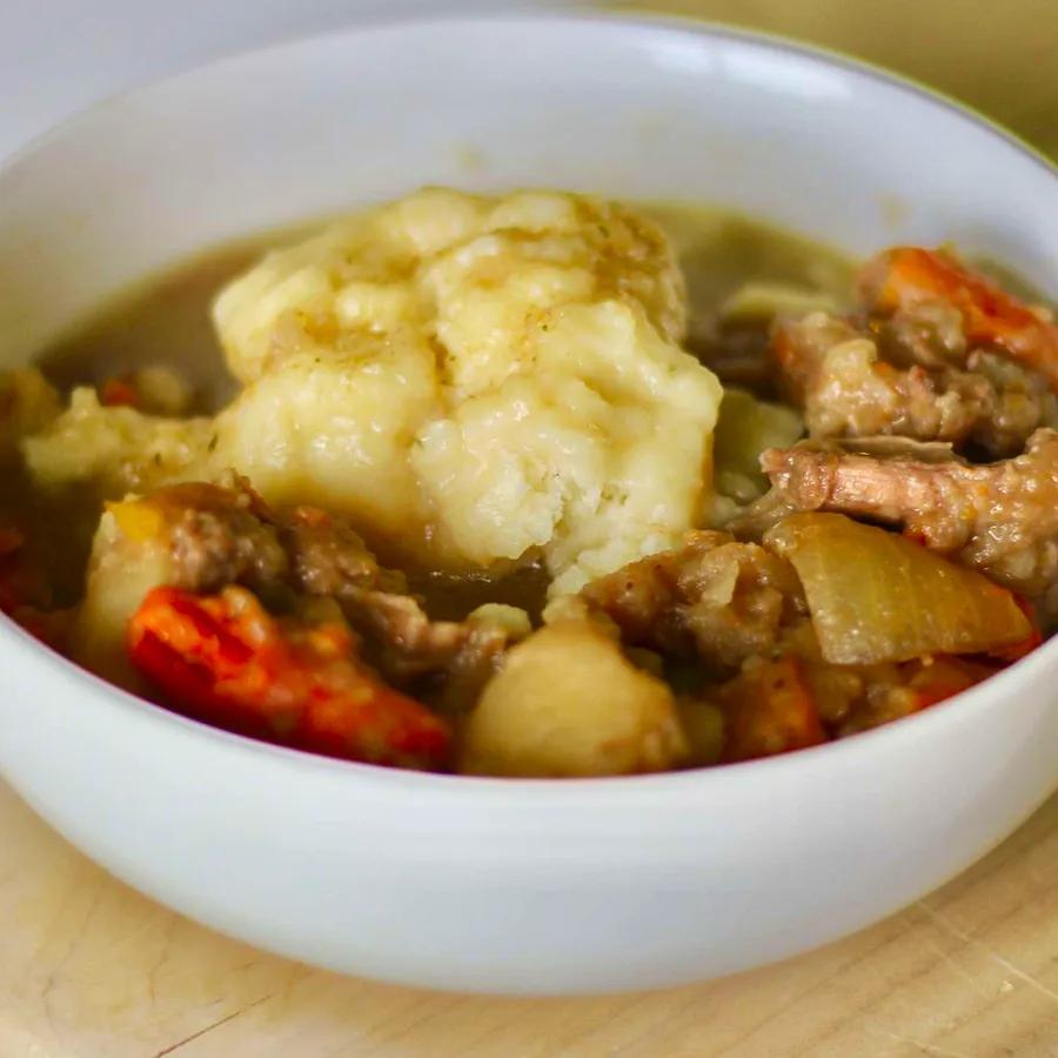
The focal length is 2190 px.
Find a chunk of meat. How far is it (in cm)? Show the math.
Pixel: (287, 576)
Endpoints: (111, 513), (502, 650)
Size in the image = sqrt((502 - 111)^2 + (650 - 513)^2) = 414 px
Actual size: about 5.3 cm
Depth = focal length * actual size / size in the image = 2190 * 5.3 / 414 = 28.0 cm
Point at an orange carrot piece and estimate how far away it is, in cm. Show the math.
Pixel: (279, 681)
Endpoints: (131, 620), (448, 751)
Size in the image = sqrt((448 - 131)^2 + (751 - 620)^2) = 343 px
Actual size: about 4.1 cm
Depth = focal length * actual size / size in the image = 2190 * 4.1 / 343 = 26.2 cm
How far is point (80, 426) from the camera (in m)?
0.320
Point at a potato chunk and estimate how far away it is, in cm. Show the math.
Pixel: (573, 712)
Endpoints: (471, 715), (674, 710)
Size in the image = sqrt((674 - 471)^2 + (715 - 710)^2) = 203 px
Actual size: about 2.4 cm
Depth = focal length * actual size / size in the image = 2190 * 2.4 / 203 = 25.9 cm
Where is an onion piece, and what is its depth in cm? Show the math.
Pixel: (891, 594)
Endpoints: (764, 542), (1023, 641)
Size in the image = sqrt((1023 - 764)^2 + (641 - 542)^2) = 277 px
Actual size: about 3.4 cm
Depth = focal length * actual size / size in the image = 2190 * 3.4 / 277 = 26.9 cm
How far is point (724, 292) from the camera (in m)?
0.370
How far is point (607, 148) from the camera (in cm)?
39.1
